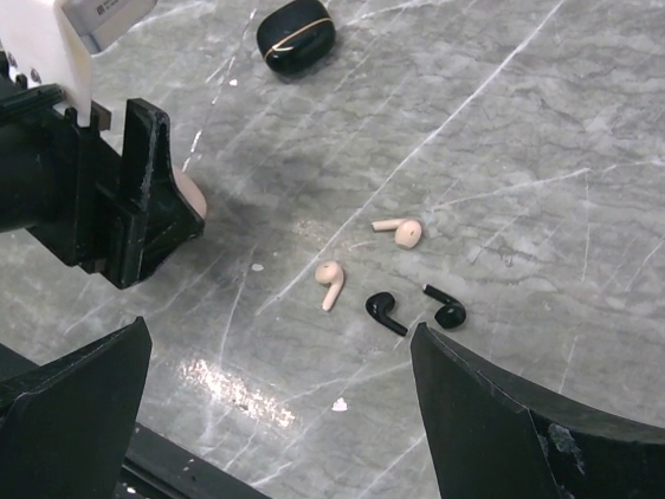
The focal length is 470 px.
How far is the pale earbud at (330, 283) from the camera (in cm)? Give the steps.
Physical size ≈ 2.6 cm
Edge pixels: (326, 263), (335, 301)
Size in the image = √((335 − 326)² + (301 − 263)²) = 39 px
Distance = focal length × physical size / size in the image = 470 × 2.6 / 39 = 31.3 cm
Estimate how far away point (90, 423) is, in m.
0.11
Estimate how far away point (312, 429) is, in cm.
29.6
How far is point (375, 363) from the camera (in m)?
0.29
